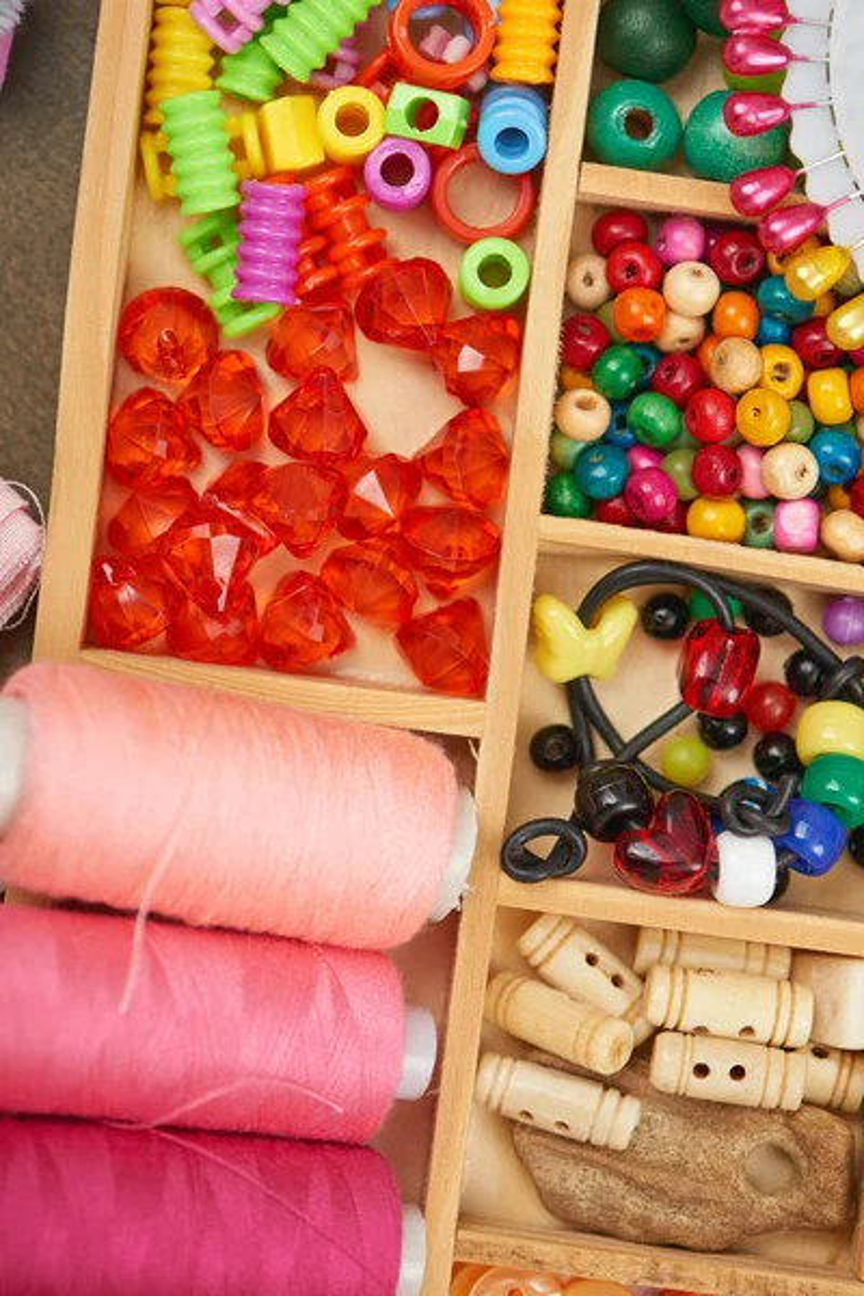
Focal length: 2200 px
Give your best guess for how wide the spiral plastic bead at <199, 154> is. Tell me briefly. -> Something like 0.9 cm.
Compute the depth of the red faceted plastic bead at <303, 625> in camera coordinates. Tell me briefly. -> About 34.8 cm.
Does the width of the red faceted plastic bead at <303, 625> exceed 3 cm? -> No
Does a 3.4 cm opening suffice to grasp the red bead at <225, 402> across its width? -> Yes
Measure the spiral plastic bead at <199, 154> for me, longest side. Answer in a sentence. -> It comes to about 1.8 cm.
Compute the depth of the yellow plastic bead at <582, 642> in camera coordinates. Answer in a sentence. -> It's about 35.8 cm away.
